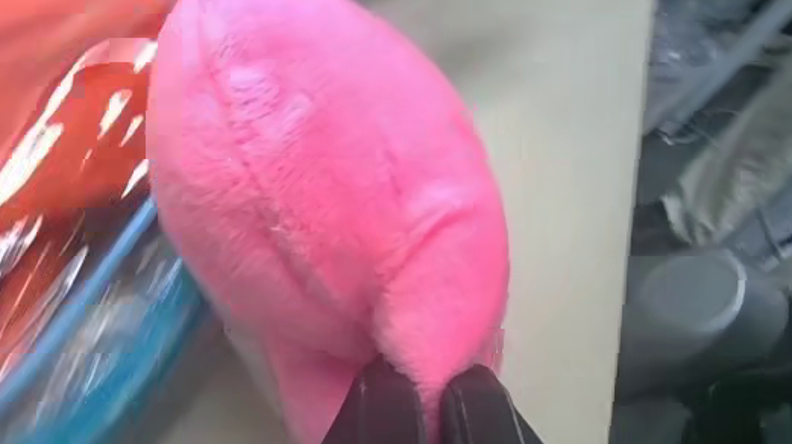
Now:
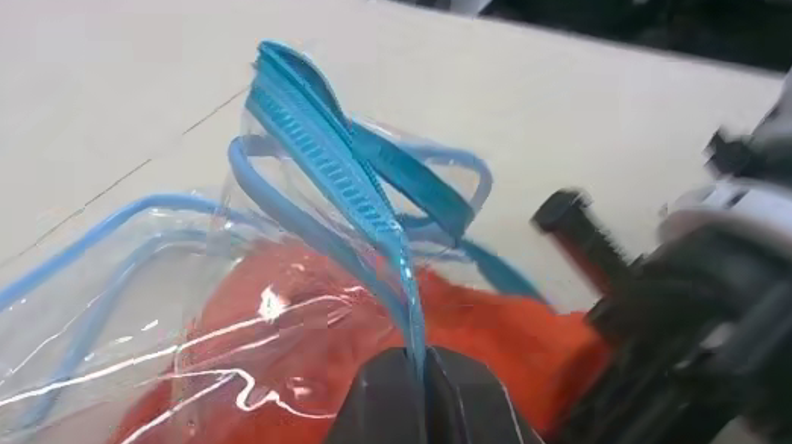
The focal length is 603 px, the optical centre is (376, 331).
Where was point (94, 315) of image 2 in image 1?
out of view
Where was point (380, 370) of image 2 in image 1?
on the gripper
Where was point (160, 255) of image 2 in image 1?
out of view
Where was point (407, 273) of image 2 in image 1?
out of view
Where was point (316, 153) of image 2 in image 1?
out of view
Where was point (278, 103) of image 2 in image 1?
out of view
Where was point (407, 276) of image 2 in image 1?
out of view
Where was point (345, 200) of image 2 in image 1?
out of view
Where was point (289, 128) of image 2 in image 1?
out of view
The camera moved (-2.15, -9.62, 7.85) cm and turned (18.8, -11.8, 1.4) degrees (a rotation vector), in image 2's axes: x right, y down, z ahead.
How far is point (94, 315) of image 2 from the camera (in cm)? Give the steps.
Same point in image 1: out of view, so can't triangulate
Depth by eye ≈ 23.8 cm
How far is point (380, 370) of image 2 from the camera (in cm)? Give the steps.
Same point in image 1: it moves with the camera, so can't triangulate
Depth by eye ≈ 7.9 cm
